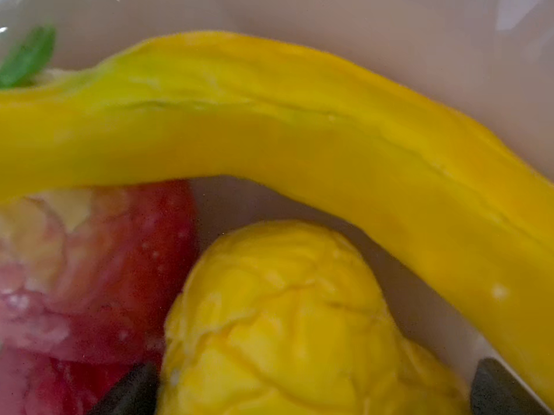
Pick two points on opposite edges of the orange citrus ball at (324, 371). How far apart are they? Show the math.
True span ≈ 6.3 cm
Opposite edges: (161, 371), (450, 371)
Apparent span = 450 - 161 = 289 px
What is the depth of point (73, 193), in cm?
6.8
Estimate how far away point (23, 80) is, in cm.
7.5
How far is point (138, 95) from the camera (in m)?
0.064
